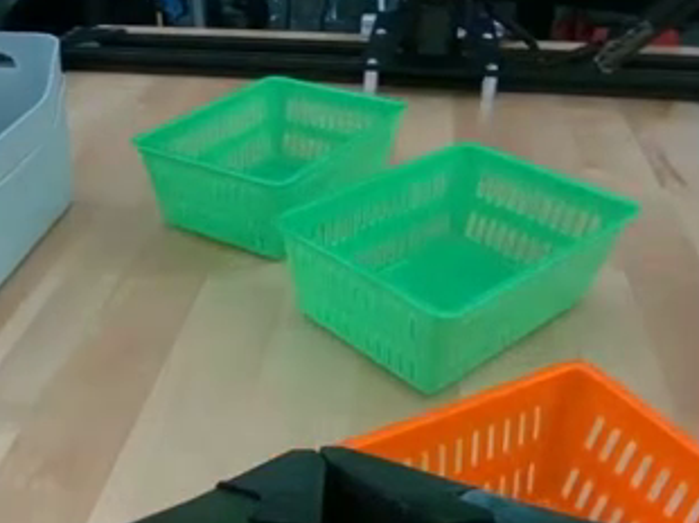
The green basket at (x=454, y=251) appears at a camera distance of 18.2 inches.
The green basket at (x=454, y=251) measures 6.9 inches across.
